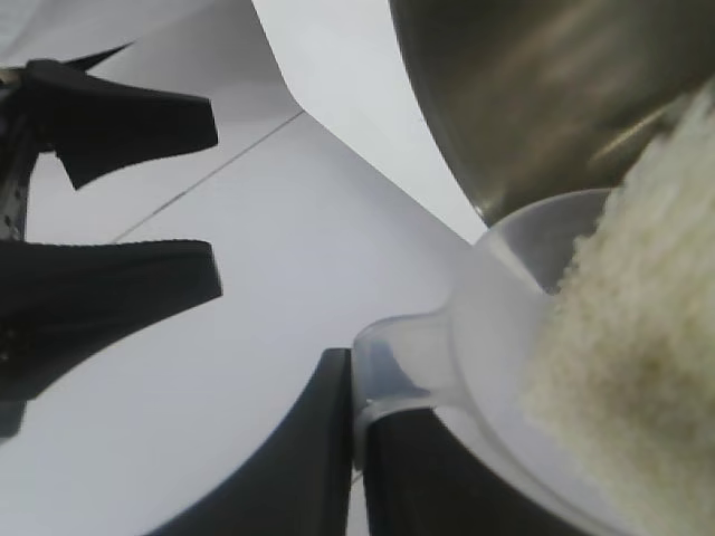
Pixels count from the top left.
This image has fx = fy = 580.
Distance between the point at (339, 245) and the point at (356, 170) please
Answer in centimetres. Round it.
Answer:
It comes to 11 centimetres.
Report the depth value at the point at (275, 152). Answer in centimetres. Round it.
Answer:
The camera is 70 centimetres from the point at (275, 152).
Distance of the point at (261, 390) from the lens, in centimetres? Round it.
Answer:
Approximately 54 centimetres.
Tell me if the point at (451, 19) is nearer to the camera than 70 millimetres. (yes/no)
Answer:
No.
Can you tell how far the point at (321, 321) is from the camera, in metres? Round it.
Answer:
0.57 metres from the camera.
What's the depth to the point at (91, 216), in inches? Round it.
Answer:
About 27 inches from the camera.
